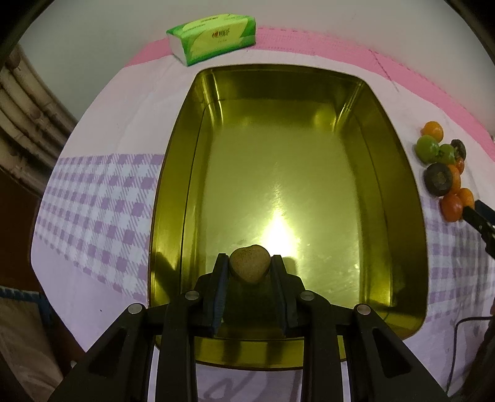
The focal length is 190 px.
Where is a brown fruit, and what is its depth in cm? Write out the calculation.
Pixel: (249, 267)
Endpoints: (237, 276), (264, 247)
Size in pixels = √((264 − 237)² + (276 − 247)²) = 40 px
Physical size ≈ 2.5 cm
Depth = focal length × physical size ÷ size in pixels = 190 × 2.5 ÷ 40 = 11.9 cm
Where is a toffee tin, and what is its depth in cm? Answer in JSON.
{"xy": [399, 192], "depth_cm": 11.6}
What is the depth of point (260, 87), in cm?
17.2
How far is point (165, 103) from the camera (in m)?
0.200
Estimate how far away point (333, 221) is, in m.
0.142
